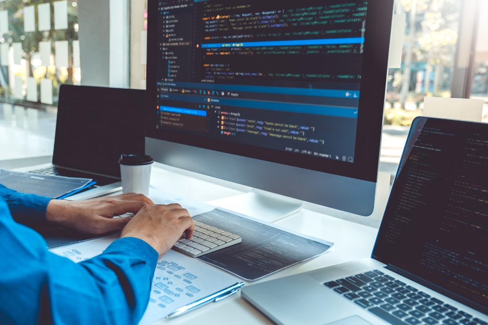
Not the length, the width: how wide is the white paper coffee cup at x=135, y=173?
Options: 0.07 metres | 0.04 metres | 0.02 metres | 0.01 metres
0.07 metres
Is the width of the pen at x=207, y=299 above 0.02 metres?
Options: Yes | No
No
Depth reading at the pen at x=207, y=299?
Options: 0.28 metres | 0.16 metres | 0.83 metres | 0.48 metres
0.83 metres
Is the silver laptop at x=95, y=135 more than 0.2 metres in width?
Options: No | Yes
Yes
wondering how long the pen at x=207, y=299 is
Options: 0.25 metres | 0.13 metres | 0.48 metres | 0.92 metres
0.13 metres
